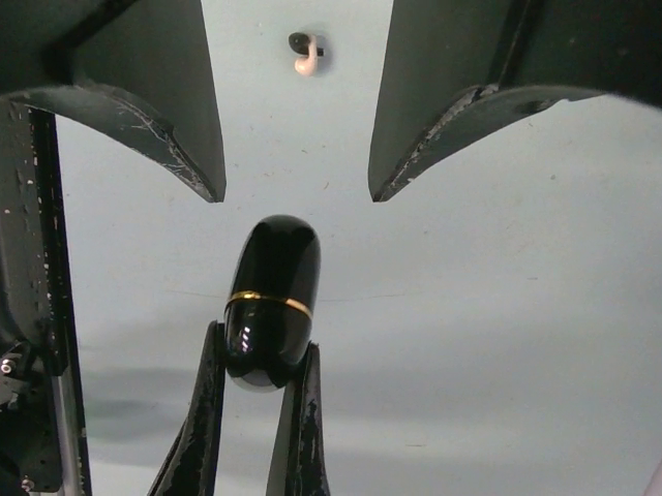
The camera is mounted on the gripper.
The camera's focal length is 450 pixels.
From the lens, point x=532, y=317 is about 489 mm away.
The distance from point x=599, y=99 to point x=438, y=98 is 410 mm.
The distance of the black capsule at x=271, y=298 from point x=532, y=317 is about 448 mm.
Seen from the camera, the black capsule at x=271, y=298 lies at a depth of 108 mm.
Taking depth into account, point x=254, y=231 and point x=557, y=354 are 491 mm apart.
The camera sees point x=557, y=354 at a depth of 511 mm.
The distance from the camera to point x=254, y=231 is 118 mm.
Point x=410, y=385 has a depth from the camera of 508 mm.
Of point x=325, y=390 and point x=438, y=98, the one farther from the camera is point x=325, y=390.
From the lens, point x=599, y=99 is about 410 mm away.
